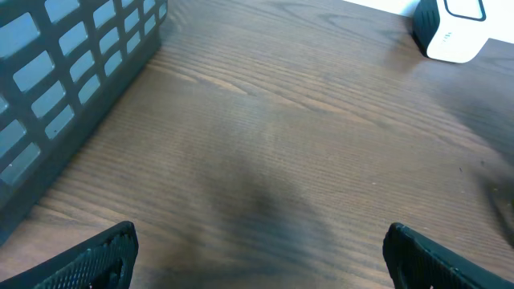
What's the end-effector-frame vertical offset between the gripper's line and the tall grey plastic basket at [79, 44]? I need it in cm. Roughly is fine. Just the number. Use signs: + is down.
-6
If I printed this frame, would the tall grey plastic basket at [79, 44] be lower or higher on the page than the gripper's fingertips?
higher
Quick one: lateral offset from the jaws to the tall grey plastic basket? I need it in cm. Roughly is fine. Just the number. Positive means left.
12
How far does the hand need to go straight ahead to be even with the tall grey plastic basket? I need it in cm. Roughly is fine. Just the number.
11
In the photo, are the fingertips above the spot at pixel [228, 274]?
yes
